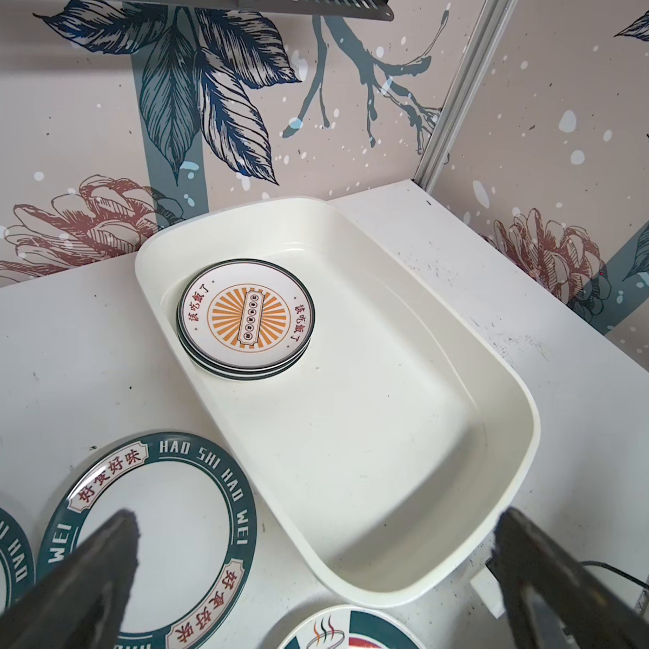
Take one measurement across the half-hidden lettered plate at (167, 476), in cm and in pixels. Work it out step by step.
Physical size ≈ 17.9 cm
Opposite edges: (84, 473), (235, 601)
Size in pixels = √((235 - 84)² + (601 - 473)²) = 198 px
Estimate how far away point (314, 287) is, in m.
0.586
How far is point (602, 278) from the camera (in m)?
0.696
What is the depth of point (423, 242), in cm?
73.9
